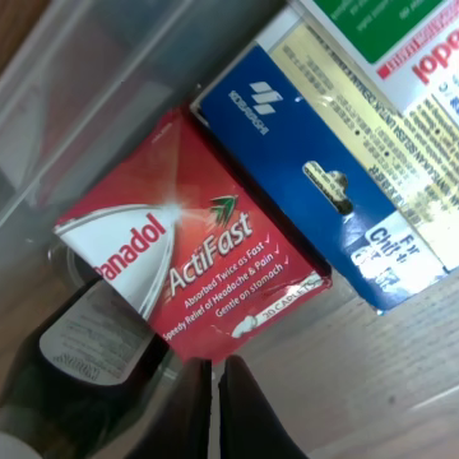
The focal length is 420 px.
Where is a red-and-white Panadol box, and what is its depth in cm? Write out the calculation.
Position in the image: (172, 233)
Endpoints: (115, 168), (268, 322)
Size in the image = √((268 - 115)² + (322 - 168)²) = 217 px
Real size ≈ 7.7 cm
Distance from the camera = focal length × real size / size in the image = 420 × 7.7 / 217 = 14.9 cm
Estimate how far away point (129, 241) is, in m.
0.150
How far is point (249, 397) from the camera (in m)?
0.072
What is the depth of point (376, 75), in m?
0.099
